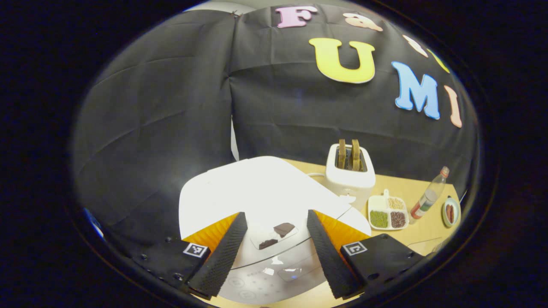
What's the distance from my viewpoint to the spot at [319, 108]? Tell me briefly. 610 millimetres or so.
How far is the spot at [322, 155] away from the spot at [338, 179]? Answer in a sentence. The distance is about 450 millimetres.
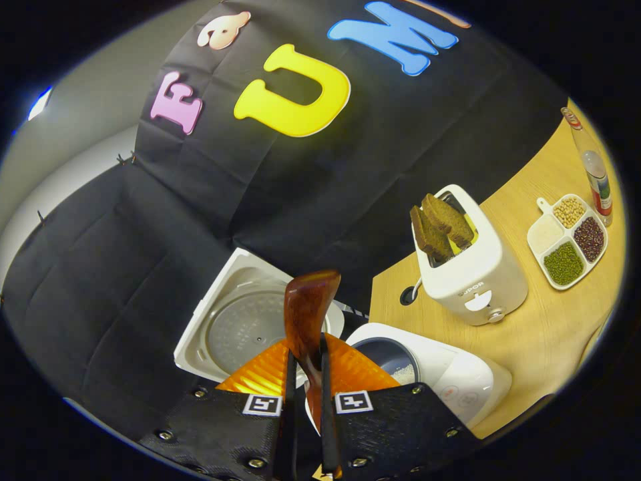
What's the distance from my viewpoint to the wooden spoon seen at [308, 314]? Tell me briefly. 96 millimetres or so.
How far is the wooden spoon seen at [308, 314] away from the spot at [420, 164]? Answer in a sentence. The distance is about 561 millimetres.
